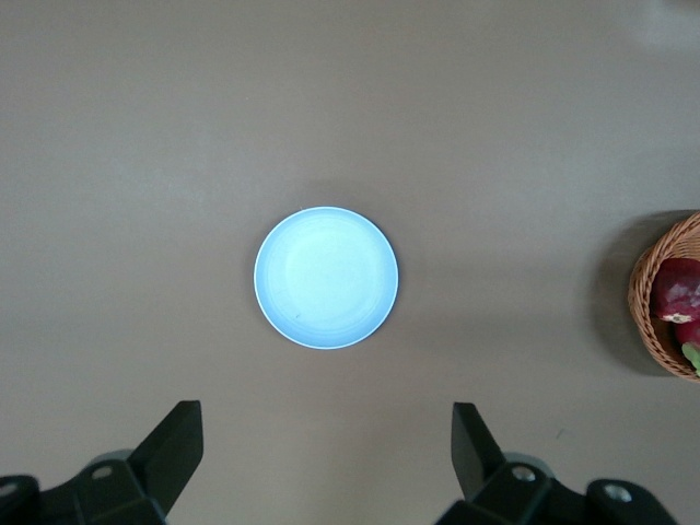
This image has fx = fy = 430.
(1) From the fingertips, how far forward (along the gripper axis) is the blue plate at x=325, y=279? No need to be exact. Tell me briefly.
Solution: Approximately 17 inches.
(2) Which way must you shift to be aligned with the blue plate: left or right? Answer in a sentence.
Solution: I'd say left.
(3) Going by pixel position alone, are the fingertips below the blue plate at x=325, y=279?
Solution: Yes.
